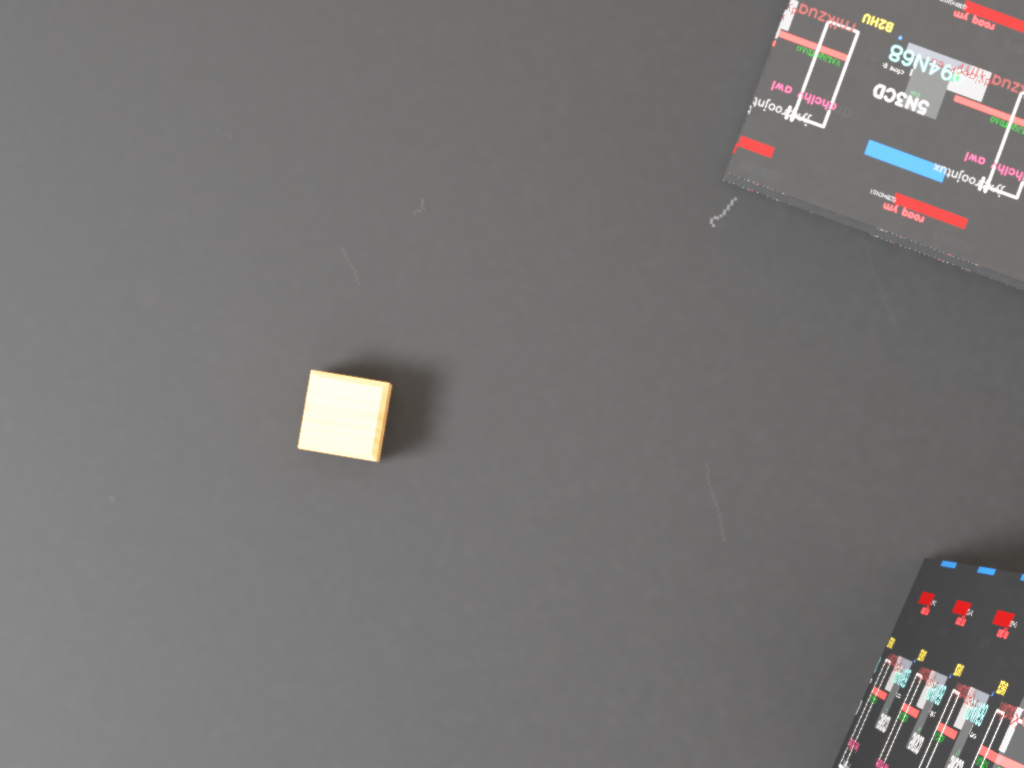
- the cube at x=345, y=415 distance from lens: 0.781m.
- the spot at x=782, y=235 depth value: 0.803m.
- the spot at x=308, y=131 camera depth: 0.804m.
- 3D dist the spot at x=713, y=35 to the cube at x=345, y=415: 0.140m.
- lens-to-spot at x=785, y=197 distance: 0.802m.
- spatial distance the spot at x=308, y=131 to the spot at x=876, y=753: 0.220m.
